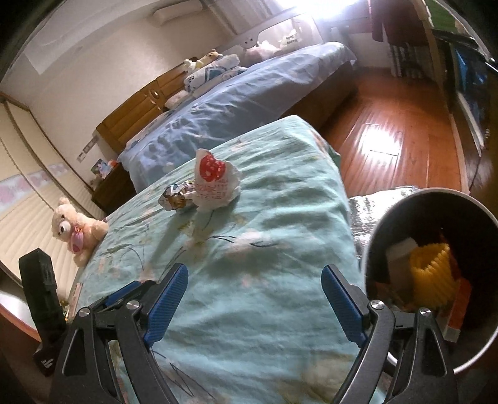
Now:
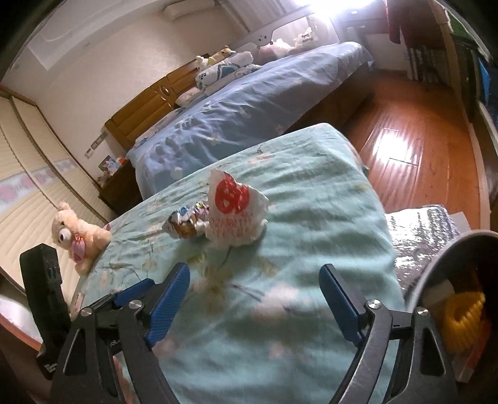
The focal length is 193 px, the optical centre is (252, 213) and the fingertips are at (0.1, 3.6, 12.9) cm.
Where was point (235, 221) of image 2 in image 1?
[215, 186]
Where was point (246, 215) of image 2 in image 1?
[223, 181]
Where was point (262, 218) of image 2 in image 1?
[236, 185]
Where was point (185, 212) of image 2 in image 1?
[177, 187]
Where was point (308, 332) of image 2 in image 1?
[270, 261]
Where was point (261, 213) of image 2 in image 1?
[235, 181]
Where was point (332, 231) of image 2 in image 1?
[289, 189]
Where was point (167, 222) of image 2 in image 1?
[162, 196]
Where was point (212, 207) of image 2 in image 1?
[197, 176]
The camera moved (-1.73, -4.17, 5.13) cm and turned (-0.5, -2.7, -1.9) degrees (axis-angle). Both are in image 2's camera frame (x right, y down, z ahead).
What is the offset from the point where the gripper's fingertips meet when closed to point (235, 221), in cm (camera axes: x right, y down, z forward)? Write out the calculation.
Same point in image 1: (215, 186)
Lens distortion: small
Corrected for the turn = (215, 186) rotated by (0.5, 2.7, 1.9) degrees = (225, 183)
Disparity in y = 183 - 221 = -38 px
Pixels from centre = 183 - 213 = -30 px
Depth = (focal length * move down - pixels from centre * move ahead) / disparity = (193 * (-4.17) - (-30) * 5.13) / (-38) = (-804.81 - (-153.9)) / (-38) = -650.91 / (-38) = 17.1 cm
Right of the camera = (x - centre x) * depth / focal length = (235 - 252) * 17.1 / 193 = -1.5 cm
Down from the camera = (y - centre y) * depth / focal length = (221 - 213) * 17.1 / 193 = 0.7 cm
Offset = (right, down, depth) - fingertips = (-1.5, 0.7, 17.1) - (0.1, 3.6, 12.9) = (-1.6, -2.9, 4.2) cm
Between the fingers? no
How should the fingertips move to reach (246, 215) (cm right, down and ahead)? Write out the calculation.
Same point in image 1: (223, 181)
Lens distortion: small
Corrected for the turn = (223, 181) rotated by (0.5, 2.7, 1.9) degrees = (233, 179)
Disparity in y = 179 - 215 = -36 px
Pixels from centre = 179 - 213 = -34 px
Depth = (focal length * move down - pixels from centre * move ahead) / disparity = (193 * (-4.17) - (-34) * 5.13) / (-36) = (-804.81 - (-174.42)) / (-36) = -630.39 / (-36) = 17.5 cm
Right of the camera = (x - centre x) * depth / focal length = (246 - 252) * 17.5 / 193 = -0.5 cm
Down from the camera = (y - centre y) * depth / focal length = (215 - 213) * 17.5 / 193 = 0.2 cm
Offset = (right, down, depth) - fingertips = (-0.5, 0.2, 17.5) - (0.1, 3.6, 12.9) = (-0.6, -3.4, 4.6) cm
Between the fingers? no
